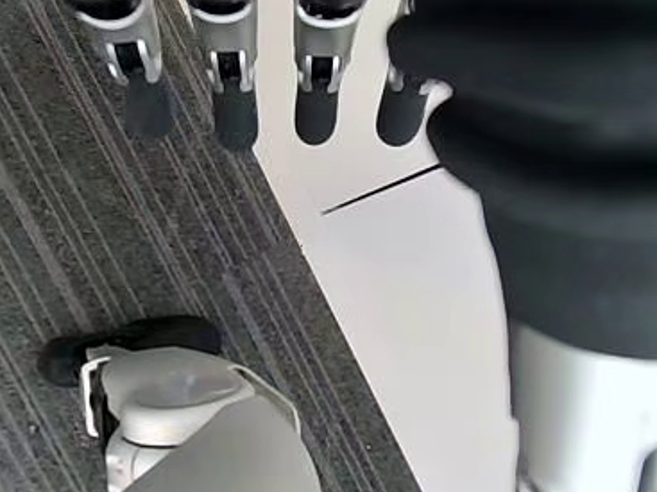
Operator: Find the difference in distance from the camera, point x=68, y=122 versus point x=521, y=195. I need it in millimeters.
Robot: 542 mm
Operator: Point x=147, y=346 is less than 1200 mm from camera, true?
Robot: Yes
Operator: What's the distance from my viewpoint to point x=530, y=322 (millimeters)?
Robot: 68 mm
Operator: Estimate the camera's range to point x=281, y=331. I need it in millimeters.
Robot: 668 mm
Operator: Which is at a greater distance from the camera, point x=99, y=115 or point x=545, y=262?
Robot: Point x=99, y=115
